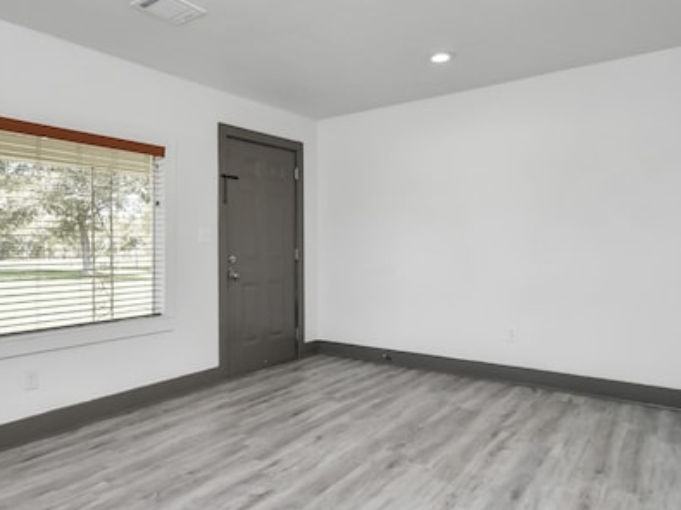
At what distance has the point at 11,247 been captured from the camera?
10.5ft

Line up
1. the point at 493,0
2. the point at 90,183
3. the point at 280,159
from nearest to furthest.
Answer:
the point at 493,0, the point at 90,183, the point at 280,159

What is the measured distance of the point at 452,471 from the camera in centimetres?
294

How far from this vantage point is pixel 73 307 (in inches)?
140

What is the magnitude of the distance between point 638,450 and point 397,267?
2640 millimetres

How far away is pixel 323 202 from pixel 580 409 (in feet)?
10.7

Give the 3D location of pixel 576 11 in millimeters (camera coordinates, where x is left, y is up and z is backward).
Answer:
(-1447, 1507, -3203)

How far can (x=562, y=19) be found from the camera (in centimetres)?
332

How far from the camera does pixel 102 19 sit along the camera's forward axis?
10.1 ft

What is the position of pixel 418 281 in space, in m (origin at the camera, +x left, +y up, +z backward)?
(-0.77, -0.26, -5.25)

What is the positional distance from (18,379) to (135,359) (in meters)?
0.87

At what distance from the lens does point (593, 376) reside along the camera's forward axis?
432 centimetres

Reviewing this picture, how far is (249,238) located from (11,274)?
224 cm

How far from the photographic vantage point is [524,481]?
2.84 meters

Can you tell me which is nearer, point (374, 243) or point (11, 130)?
point (11, 130)

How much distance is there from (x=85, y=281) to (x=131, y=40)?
68.4 inches

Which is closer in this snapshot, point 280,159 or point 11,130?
point 11,130

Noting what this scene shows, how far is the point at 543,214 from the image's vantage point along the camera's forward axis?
14.8 feet

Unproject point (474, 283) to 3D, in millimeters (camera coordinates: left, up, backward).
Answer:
(-1236, -256, -4891)

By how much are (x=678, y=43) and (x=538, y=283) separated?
81.1 inches

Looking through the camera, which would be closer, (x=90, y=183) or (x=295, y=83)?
(x=90, y=183)

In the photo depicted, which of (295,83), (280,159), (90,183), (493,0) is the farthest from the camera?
(280,159)

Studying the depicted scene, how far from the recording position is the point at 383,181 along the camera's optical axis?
545cm
